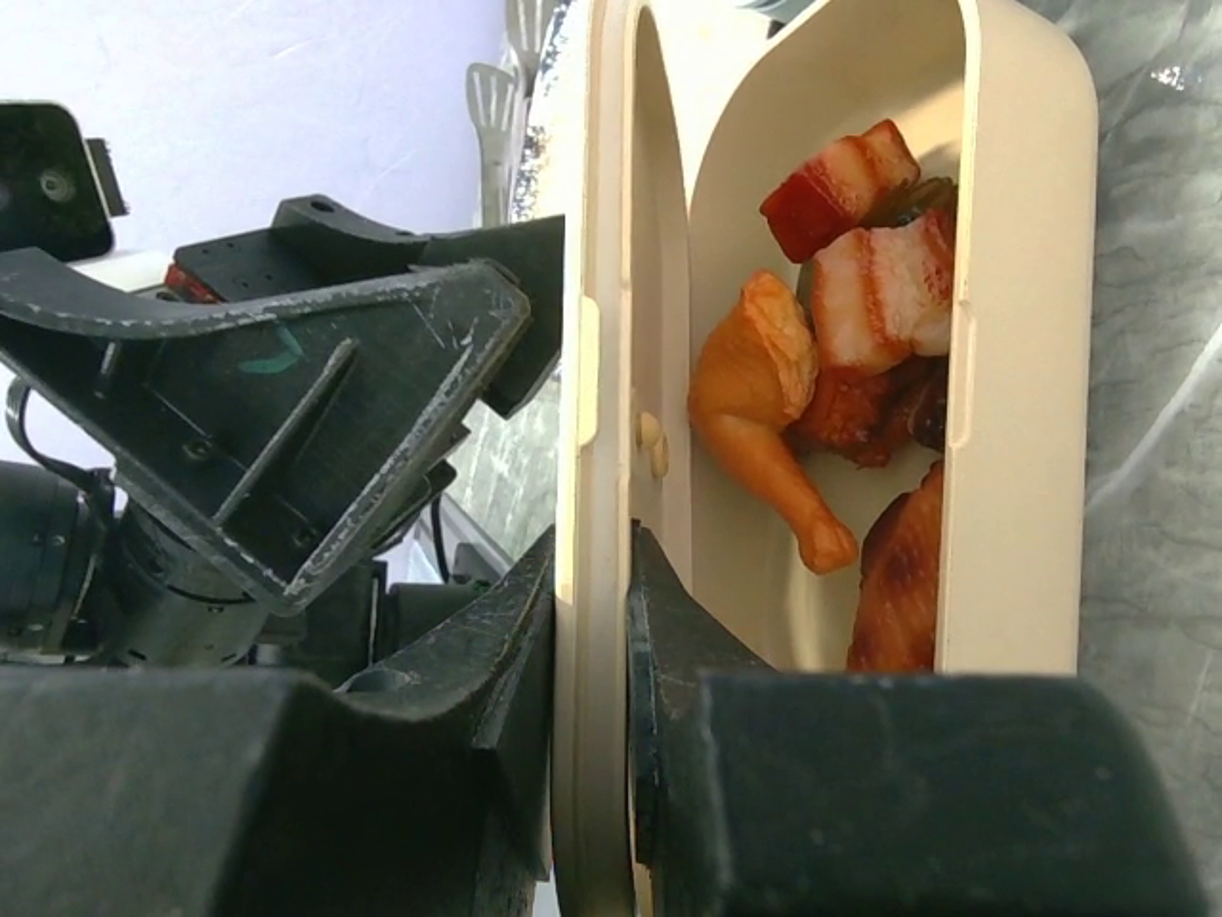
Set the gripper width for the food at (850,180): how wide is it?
0.6 inches
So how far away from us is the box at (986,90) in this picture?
4.5 inches
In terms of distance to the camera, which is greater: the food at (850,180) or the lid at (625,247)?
The food
